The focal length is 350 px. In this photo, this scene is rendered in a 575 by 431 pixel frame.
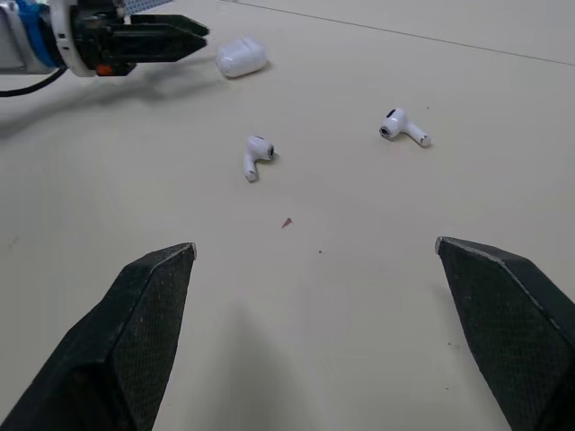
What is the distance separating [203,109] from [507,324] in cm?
25.7

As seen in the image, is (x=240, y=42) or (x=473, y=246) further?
(x=240, y=42)

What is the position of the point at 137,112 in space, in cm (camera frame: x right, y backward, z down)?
(-12.7, -29.1, -8.8)

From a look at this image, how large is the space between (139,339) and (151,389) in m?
0.012

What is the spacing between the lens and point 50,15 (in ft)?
0.894

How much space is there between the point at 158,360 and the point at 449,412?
73 millimetres

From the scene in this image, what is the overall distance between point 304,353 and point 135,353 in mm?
68

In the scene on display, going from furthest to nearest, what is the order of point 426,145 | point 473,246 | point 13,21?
1. point 13,21
2. point 426,145
3. point 473,246

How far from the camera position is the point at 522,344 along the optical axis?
0.215 feet

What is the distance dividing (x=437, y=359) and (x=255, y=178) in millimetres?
129

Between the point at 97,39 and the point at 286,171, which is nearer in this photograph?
the point at 286,171

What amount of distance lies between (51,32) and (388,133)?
0.278 m

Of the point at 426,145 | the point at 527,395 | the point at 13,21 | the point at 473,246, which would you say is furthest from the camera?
the point at 13,21

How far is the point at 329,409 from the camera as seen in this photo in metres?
0.105

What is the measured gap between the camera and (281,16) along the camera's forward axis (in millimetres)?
432

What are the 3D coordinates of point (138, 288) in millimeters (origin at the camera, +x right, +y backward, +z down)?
(-30, -70, 14)

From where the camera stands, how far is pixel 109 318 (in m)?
0.063

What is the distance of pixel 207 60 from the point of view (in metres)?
0.355

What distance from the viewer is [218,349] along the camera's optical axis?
0.121 meters

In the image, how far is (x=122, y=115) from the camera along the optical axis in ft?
0.956

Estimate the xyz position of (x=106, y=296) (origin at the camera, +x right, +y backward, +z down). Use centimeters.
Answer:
(-3.6, -6.9, 1.6)

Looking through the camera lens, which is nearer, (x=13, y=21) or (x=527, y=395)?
(x=527, y=395)

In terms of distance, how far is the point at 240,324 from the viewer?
0.129m
